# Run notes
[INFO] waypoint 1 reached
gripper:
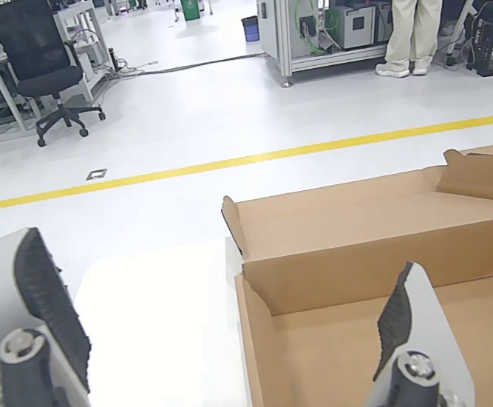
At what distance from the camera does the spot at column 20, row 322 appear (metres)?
0.081
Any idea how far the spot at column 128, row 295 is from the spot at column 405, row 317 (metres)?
0.379
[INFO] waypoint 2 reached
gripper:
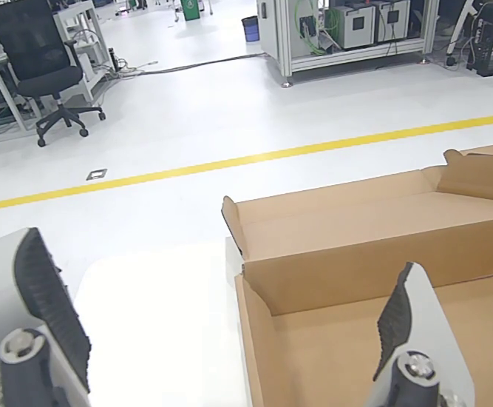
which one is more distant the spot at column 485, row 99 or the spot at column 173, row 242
spot at column 485, row 99
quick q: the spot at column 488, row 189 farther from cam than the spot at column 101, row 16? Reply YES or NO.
NO
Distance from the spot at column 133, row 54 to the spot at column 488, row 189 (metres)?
5.009
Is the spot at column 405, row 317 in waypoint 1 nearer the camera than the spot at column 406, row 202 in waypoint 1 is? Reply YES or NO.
YES
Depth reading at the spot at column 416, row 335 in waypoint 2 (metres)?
0.091
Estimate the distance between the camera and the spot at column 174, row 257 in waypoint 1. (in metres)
0.470
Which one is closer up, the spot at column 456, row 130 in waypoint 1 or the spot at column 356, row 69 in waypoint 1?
spot at column 456, row 130 in waypoint 1
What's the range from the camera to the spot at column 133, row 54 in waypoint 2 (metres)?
4.718
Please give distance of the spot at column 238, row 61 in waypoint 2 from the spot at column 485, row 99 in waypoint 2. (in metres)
2.409
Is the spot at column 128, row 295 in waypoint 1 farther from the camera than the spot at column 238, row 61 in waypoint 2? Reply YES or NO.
NO
